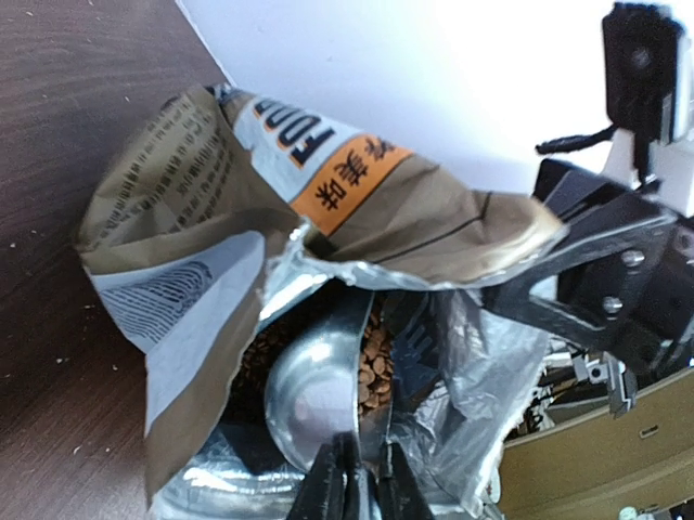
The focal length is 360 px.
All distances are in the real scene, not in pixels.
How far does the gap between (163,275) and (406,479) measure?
134mm

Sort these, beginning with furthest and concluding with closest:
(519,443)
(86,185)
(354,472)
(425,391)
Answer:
(519,443)
(86,185)
(425,391)
(354,472)

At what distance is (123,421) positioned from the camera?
0.21 metres

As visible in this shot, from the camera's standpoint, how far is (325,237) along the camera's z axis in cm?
11.6

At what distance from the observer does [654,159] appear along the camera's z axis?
0.361 feet

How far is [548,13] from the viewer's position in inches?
17.08

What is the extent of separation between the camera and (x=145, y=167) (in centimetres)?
16.7

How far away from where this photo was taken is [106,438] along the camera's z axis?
0.633ft

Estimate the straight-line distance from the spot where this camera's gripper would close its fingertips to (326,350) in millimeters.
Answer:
34

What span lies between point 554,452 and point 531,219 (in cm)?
293.5

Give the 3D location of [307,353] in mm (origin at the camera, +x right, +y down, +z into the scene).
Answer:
(-15, 25, 109)

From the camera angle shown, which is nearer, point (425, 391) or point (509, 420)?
point (509, 420)

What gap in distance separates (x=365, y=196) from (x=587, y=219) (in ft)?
0.25

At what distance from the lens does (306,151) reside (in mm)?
125

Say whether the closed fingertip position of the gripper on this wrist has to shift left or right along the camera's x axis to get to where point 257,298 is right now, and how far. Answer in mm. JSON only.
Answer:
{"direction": "left", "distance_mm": 26}

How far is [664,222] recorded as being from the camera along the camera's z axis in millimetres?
100

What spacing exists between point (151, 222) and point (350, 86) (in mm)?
499

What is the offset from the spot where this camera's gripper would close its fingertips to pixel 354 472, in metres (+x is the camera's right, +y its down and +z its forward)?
(-0.002, -0.003, -0.013)

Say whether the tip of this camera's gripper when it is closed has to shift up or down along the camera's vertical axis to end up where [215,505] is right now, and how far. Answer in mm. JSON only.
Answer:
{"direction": "down", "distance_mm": 36}

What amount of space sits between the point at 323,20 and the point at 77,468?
672 millimetres

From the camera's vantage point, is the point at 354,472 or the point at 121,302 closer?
the point at 354,472

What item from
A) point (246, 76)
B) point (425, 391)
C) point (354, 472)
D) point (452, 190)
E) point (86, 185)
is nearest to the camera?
point (354, 472)

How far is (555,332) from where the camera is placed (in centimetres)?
11.8

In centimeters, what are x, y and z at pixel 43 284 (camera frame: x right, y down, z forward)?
(-22.4, 0.9, 19.5)

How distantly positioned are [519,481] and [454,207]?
2969mm

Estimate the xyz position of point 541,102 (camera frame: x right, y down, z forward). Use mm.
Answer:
(306, -279, 507)

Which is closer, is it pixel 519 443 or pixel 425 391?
pixel 425 391
